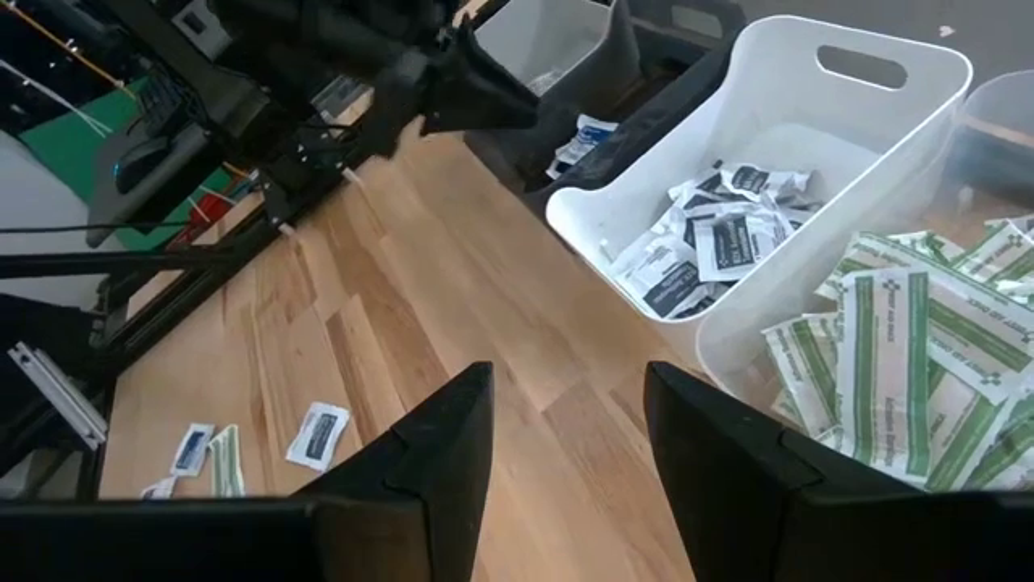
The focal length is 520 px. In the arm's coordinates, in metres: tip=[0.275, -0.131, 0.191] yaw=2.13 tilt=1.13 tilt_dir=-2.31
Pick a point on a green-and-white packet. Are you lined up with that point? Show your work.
Green-and-white packet: at (881, 362)
Where the gripper would land if lowered vertically: (760, 573)
Error right in the picture ~ 0.077 m
Error up in the picture ~ 0.064 m
Picture right, in the arm's axes = (cos(yaw), sin(yaw)) = (cos(2.13), sin(2.13)) = (-0.531, 0.848)
Picture up, in the arm's axes = (-sin(yaw), cos(yaw)) = (-0.848, -0.531)
Move = error right * picture right + error up * picture up = 0.077 * (-0.531, 0.848) + 0.064 * (-0.848, -0.531) = (-0.095, 0.031) m
Goal = tip + move = (0.275, -0.131) + (-0.095, 0.031) = (0.180, -0.100) m
Distance to move = sqrt((-0.095)**2 + 0.031**2) = 0.100 m
Lined up (within 0.02 m)? 0.100 >= 0.02, so no
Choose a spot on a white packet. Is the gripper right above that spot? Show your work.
White packet: at (311, 451)
Where the gripper would land if lowered vertically: (760, 573)
Error right in the picture ~ -0.323 m
Error up in the picture ~ 0.119 m
Picture right, in the arm's axes = (cos(yaw), sin(yaw)) = (cos(2.13), sin(2.13)) = (-0.531, 0.848)
Picture up, in the arm's axes = (-sin(yaw), cos(yaw)) = (-0.848, -0.531)
Move = error right * picture right + error up * picture up = -0.323 * (-0.531, 0.848) + 0.119 * (-0.848, -0.531) = (0.071, -0.337) m
Goal = tip + move = (0.275, -0.131) + (0.071, -0.337) = (0.346, -0.468) m
Distance to move = sqrt(0.071**2 + (-0.337)**2) = 0.344 m
Lined up (within 0.02 m)? 0.344 >= 0.02, so no
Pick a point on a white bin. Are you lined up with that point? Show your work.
White bin: at (795, 115)
Where the gripper would land if lowered vertically: (760, 573)
Error right in the picture ~ 0.102 m
Error up in the picture ~ 0.269 m
Picture right, in the arm's axes = (cos(yaw), sin(yaw)) = (cos(2.13), sin(2.13)) = (-0.531, 0.848)
Picture up, in the arm's axes = (-sin(yaw), cos(yaw)) = (-0.848, -0.531)
Move = error right * picture right + error up * picture up = 0.102 * (-0.531, 0.848) + 0.269 * (-0.848, -0.531) = (-0.282, -0.056) m
Goal = tip + move = (0.275, -0.131) + (-0.282, -0.056) = (-0.007, -0.187) m
Distance to move = sqrt((-0.282)**2 + (-0.056)**2) = 0.288 m
Lined up (within 0.02 m)? 0.288 >= 0.02, so no
